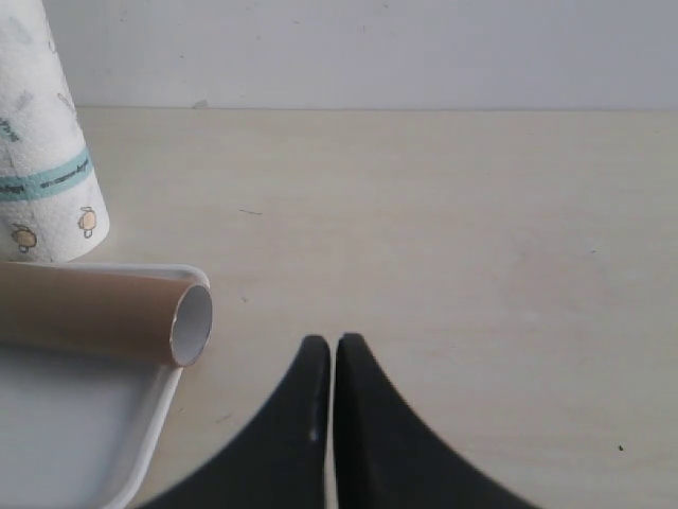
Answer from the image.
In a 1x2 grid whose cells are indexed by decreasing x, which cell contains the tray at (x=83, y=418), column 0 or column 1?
column 1

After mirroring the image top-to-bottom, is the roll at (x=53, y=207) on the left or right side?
left

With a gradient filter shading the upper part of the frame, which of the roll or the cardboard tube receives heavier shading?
the roll

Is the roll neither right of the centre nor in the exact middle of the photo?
yes

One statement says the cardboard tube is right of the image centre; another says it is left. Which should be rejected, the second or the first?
the first

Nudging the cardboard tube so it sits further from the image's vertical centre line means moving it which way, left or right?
left

